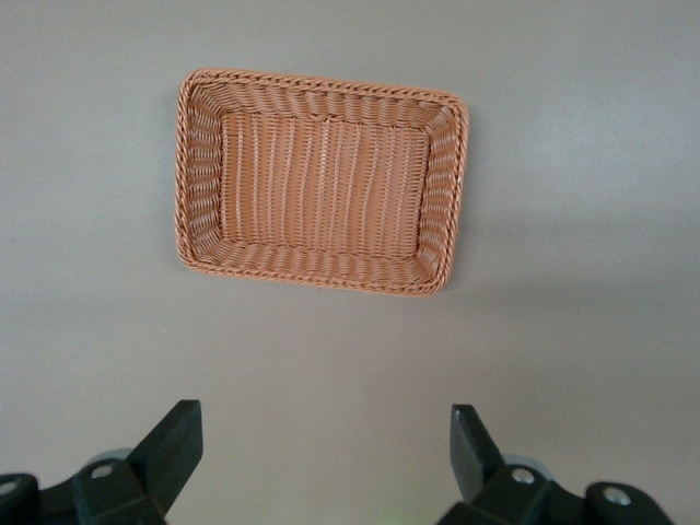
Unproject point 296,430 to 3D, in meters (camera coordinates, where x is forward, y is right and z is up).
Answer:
(0.641, -0.086, -0.247)

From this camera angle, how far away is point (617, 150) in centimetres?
55.2

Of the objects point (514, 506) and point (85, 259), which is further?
point (85, 259)

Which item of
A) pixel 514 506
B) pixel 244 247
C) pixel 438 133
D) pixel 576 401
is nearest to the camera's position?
pixel 514 506

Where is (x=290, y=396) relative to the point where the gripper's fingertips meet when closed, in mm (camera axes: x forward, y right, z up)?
(466, -84, -130)

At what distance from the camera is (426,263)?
0.556m

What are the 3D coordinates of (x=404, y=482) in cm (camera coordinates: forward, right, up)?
(65.2, 7.8, -33.4)

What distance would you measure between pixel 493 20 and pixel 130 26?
46.2 cm

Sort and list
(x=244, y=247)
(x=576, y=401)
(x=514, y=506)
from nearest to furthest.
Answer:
1. (x=514, y=506)
2. (x=244, y=247)
3. (x=576, y=401)

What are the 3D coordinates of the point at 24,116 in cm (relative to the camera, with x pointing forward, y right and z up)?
(56.4, -44.1, 20.2)

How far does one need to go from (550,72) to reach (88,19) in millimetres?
596

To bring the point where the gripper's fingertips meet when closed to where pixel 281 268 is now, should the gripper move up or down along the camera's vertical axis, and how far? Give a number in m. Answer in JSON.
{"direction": "up", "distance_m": 0.061}

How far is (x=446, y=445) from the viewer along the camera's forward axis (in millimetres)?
639

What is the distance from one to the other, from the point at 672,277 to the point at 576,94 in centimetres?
28.5

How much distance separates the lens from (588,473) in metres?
0.640

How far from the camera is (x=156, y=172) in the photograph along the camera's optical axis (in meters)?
0.574

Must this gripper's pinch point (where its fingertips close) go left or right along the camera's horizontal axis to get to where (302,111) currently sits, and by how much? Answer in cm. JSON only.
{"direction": "left", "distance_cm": 5.4}

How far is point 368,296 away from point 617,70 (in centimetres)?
43.4

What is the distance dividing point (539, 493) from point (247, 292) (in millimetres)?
540

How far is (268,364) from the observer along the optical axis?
622 millimetres

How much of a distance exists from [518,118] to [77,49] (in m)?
0.582

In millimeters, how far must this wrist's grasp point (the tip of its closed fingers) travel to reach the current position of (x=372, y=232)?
429

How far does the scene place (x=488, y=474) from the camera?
0.114m

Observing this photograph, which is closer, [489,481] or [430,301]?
[489,481]

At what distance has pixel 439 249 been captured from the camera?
0.530m

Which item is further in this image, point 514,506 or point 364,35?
point 364,35

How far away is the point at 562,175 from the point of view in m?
0.560
